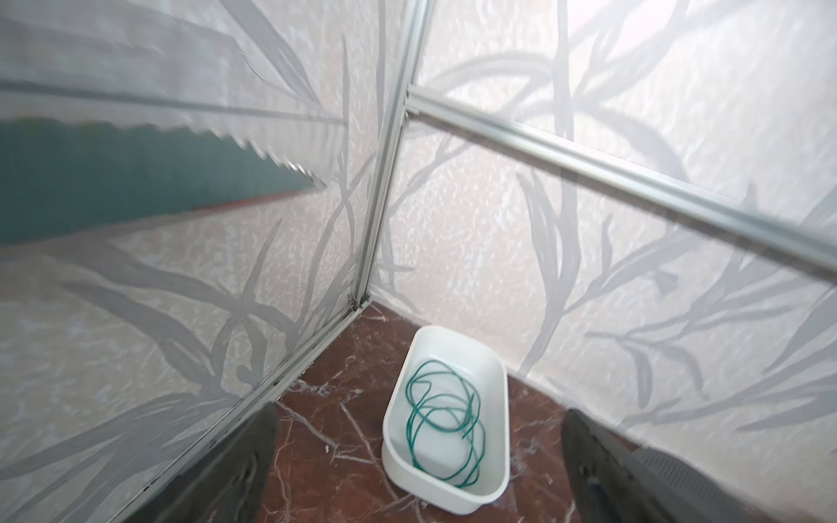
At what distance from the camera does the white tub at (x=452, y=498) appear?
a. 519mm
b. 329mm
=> b
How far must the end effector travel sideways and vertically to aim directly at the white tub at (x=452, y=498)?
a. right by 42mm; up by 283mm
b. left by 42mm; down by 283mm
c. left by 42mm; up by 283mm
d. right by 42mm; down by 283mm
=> d
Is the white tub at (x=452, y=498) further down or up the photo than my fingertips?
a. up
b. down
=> b
